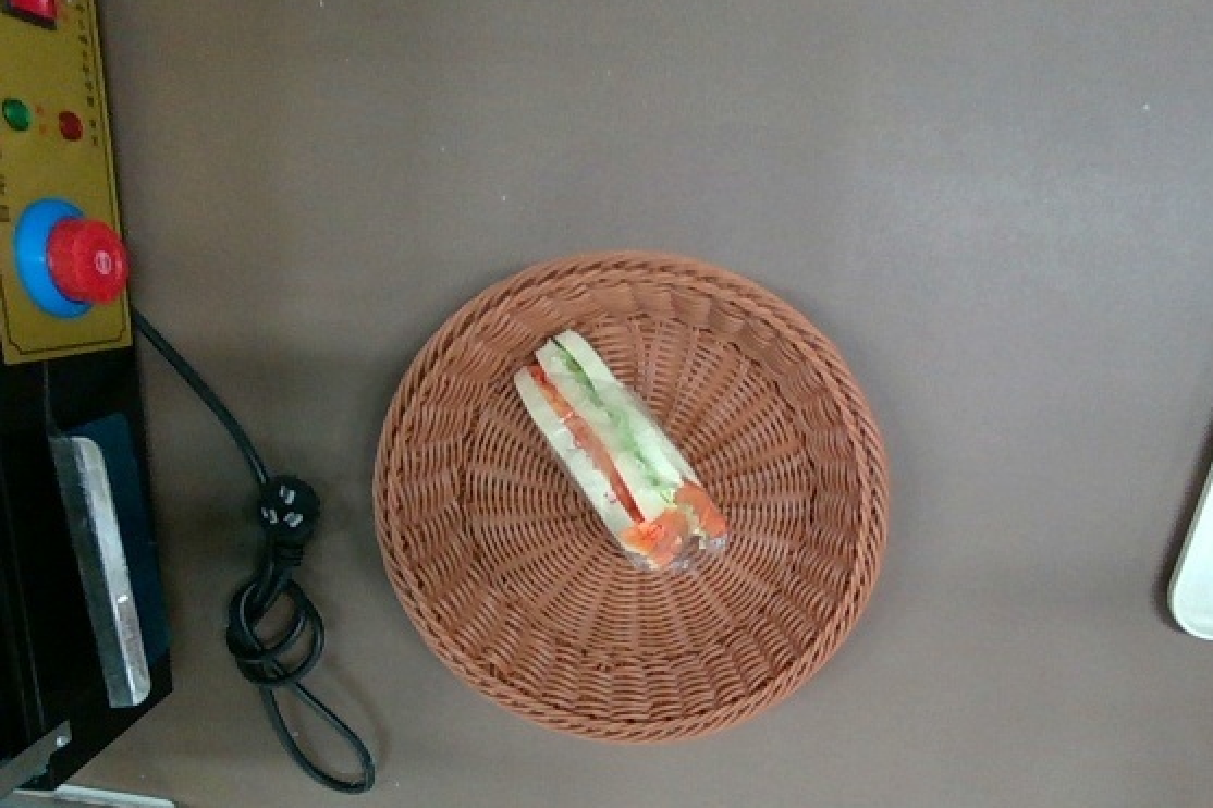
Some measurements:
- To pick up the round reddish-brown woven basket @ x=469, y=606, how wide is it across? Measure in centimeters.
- approx. 29.2 cm
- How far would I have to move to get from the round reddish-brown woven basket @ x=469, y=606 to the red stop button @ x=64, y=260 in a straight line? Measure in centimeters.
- approx. 27.2 cm
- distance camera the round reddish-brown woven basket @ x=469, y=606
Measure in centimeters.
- approx. 52.2 cm
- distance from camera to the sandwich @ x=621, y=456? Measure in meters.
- approx. 0.424 m
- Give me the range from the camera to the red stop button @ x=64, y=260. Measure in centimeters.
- approx. 41.1 cm
